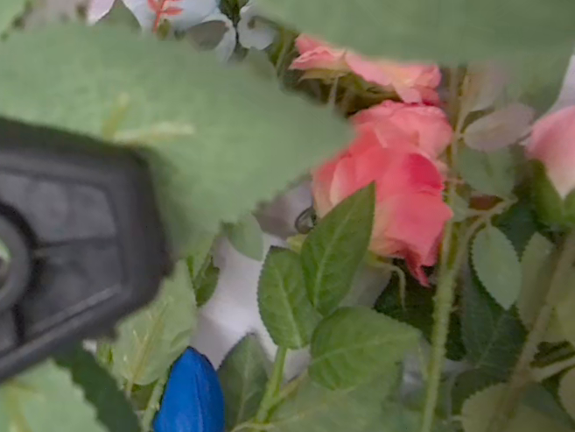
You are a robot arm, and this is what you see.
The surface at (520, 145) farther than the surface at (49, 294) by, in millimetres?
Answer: Seen from the camera, the surface at (520, 145) lies further off than the surface at (49, 294) by about 284 millimetres.
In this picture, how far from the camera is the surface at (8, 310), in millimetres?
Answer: From the viewpoint of this photo, the surface at (8, 310) is 57 millimetres away.
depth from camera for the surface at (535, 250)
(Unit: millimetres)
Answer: The distance from the camera to the surface at (535, 250) is 329 millimetres.
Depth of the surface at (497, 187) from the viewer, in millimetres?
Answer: The surface at (497, 187) has a depth from the camera of 329 millimetres.
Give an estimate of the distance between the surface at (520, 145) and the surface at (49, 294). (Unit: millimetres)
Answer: As the crow flies, the surface at (520, 145) to the surface at (49, 294) is 313 millimetres.
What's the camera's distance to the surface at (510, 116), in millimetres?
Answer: The camera sees the surface at (510, 116) at a depth of 311 millimetres.
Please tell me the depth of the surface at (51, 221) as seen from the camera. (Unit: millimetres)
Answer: The distance from the camera to the surface at (51, 221) comes out to 56 millimetres.
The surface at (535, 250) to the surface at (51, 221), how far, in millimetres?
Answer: The distance separating the surface at (535, 250) and the surface at (51, 221) is roughly 301 millimetres.
